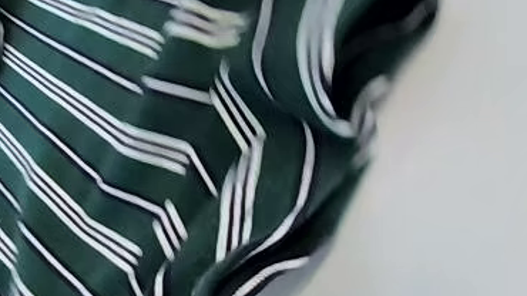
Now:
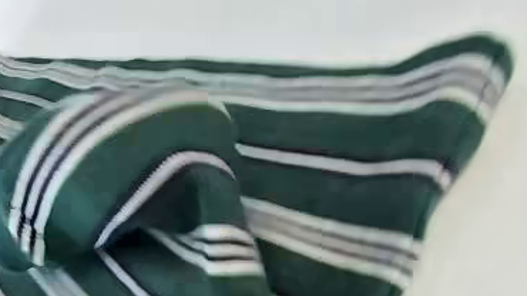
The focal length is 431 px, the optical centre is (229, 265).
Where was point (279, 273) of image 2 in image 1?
moved
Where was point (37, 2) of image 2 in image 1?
out of view
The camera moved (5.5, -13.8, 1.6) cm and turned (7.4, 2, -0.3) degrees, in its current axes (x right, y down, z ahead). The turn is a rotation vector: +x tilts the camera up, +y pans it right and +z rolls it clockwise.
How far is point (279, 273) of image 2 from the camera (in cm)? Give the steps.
In image 1: it moved, so can't triangulate
Depth ≈ 10.7 cm
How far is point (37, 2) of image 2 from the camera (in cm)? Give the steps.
In image 1: out of view, so can't triangulate
Depth ≈ 31.5 cm
